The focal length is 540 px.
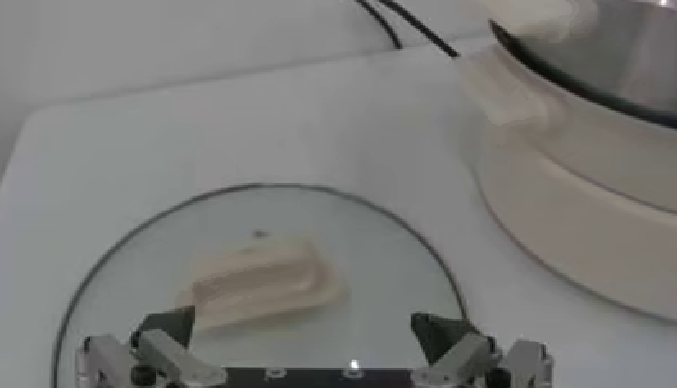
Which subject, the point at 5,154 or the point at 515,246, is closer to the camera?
the point at 515,246

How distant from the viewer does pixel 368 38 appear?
668 millimetres

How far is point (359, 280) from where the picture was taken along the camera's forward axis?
39.6 cm

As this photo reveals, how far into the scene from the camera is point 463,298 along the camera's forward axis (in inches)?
15.28

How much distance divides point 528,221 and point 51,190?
41.1 cm

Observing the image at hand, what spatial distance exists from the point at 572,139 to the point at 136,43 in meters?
0.462

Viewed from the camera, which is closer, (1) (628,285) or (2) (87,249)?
(1) (628,285)

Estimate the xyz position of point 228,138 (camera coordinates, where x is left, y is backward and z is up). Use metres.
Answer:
(0.112, -0.539, 0.056)

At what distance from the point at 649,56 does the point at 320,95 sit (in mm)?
362

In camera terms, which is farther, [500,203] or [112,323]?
[500,203]

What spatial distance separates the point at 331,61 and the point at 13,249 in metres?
0.417

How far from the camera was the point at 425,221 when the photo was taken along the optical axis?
1.481 ft

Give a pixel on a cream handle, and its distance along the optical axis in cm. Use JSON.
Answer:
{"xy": [261, 280], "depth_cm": 34.0}

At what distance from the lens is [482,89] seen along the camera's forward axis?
36.4cm

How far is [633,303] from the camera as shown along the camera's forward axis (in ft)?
1.228

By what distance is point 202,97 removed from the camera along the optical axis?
60.3cm

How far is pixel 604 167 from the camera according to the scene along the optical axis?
0.339 meters

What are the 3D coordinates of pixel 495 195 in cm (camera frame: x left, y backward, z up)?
(-12.1, -43.8, -0.1)
